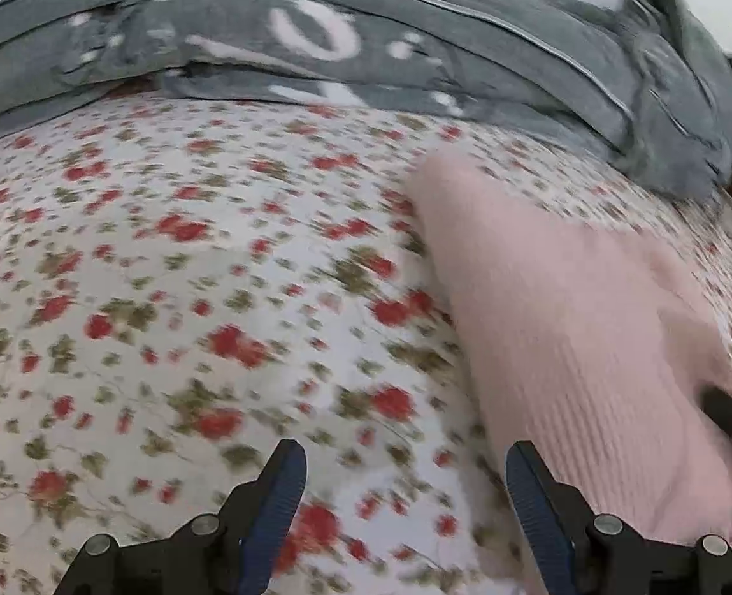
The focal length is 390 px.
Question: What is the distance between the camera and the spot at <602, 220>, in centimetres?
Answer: 36.3

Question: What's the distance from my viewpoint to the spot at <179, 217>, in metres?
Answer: 0.249

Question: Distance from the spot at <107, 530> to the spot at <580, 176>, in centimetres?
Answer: 55.2

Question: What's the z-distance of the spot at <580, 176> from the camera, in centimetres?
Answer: 42.8

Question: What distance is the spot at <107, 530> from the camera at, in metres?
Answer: 0.118

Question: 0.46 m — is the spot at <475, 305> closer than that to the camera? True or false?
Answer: True

